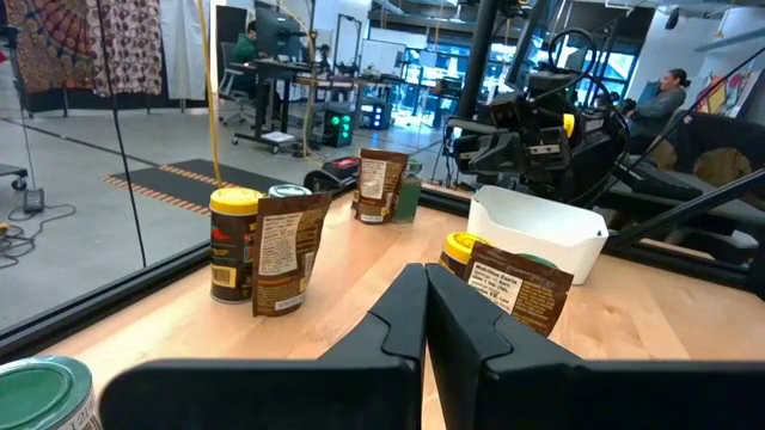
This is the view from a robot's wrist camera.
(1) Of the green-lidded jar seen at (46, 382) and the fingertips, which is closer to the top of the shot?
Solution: the fingertips
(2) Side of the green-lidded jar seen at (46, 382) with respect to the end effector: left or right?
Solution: left
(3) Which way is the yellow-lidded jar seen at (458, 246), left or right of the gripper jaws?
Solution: right
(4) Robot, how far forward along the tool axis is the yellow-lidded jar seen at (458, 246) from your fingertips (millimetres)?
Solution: 210 mm
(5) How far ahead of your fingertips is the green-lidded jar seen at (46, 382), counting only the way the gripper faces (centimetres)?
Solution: 2.0 cm
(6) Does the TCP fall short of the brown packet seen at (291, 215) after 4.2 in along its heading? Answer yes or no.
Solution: yes
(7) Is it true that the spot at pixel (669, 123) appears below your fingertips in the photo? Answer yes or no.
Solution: no
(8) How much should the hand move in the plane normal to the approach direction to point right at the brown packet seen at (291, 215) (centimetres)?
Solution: 9.7 cm to the left; 6.1 cm down
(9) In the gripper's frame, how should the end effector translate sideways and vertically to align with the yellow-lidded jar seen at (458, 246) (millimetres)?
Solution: 52 mm to the right; 81 mm down
